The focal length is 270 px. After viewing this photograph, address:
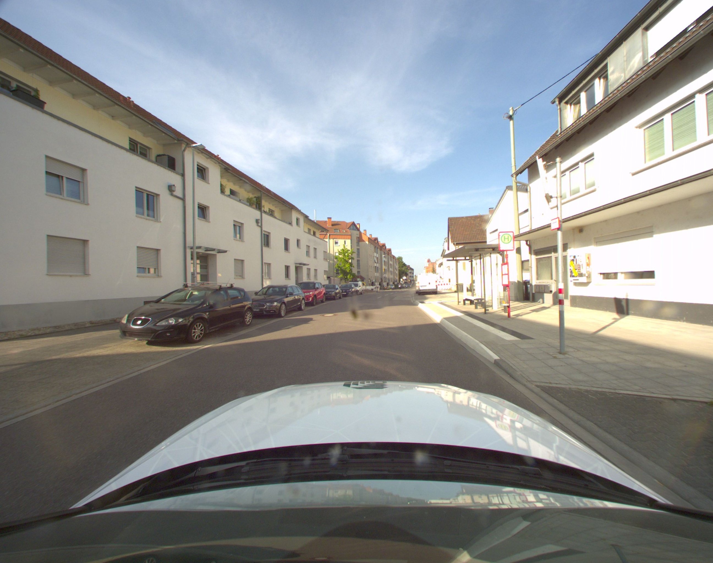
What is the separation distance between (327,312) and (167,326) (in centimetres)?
748

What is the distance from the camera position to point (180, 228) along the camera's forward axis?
14.6 m

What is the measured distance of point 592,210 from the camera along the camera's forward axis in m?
7.79

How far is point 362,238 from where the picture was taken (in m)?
66.7

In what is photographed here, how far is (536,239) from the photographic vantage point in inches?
492

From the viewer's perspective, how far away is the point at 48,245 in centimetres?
929

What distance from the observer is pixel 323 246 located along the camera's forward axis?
37944 mm

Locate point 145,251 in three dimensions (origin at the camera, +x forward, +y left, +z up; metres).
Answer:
(12.76, 10.31, 1.32)

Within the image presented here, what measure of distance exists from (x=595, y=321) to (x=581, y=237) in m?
4.06

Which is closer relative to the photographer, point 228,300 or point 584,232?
point 228,300

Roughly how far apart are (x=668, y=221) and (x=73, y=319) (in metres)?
19.4

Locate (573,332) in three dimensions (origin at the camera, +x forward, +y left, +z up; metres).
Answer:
(6.22, -4.94, -1.21)

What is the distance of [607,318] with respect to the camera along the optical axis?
7.64m

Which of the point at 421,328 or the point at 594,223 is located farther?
the point at 594,223

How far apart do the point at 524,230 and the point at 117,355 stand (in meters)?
18.2

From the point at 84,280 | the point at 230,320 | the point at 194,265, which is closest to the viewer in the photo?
the point at 230,320

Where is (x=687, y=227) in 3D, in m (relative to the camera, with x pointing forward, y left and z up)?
(6.57, -8.02, 1.28)

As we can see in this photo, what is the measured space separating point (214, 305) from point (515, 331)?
8.21m

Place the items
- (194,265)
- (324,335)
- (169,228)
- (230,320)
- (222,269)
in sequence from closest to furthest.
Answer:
(324,335) < (230,320) < (169,228) < (194,265) < (222,269)

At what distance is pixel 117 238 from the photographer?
11.5 metres

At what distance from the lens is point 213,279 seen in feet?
56.7

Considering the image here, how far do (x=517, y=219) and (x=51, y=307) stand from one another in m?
19.7

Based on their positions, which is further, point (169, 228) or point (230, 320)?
point (169, 228)
